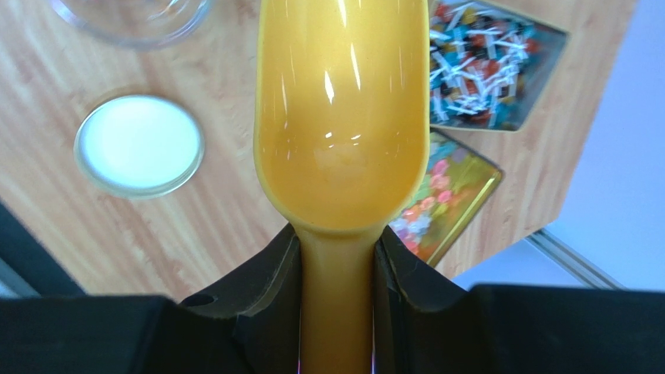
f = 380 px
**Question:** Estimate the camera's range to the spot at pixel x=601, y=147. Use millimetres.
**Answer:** 594

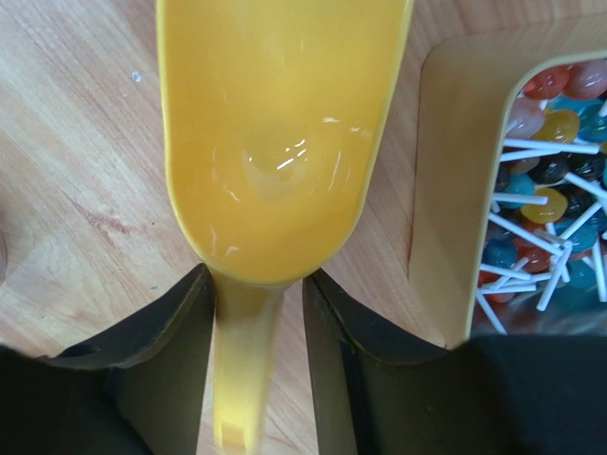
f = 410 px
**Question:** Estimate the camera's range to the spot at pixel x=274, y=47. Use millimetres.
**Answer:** 98

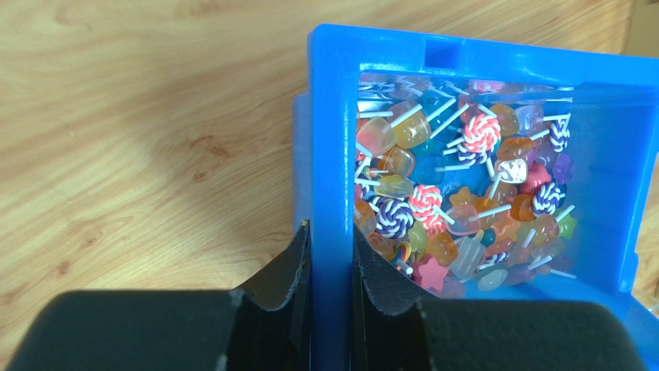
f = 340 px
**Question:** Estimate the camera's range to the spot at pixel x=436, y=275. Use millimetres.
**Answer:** 218

